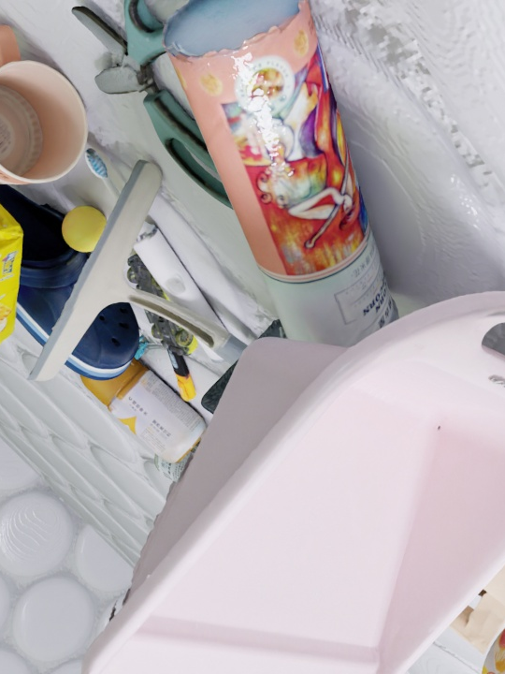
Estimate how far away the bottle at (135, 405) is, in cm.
100.6
